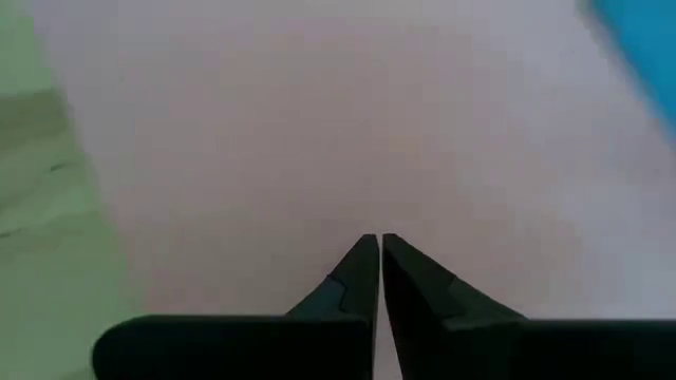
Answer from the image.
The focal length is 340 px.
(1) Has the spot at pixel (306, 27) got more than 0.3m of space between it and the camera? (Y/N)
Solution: N
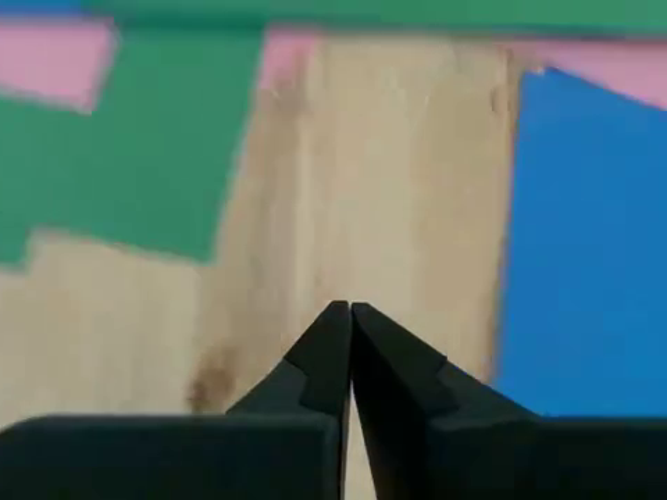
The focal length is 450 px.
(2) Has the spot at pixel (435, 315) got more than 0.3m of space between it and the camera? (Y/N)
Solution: N
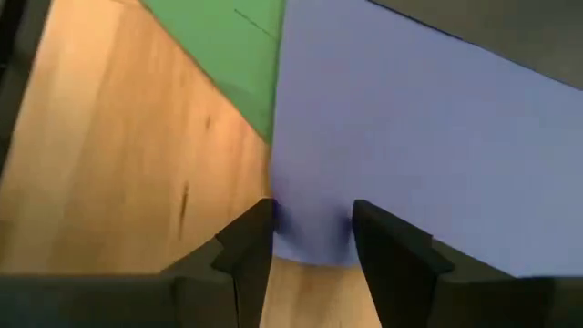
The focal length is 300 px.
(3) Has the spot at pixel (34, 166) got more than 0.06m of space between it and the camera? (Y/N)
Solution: Y
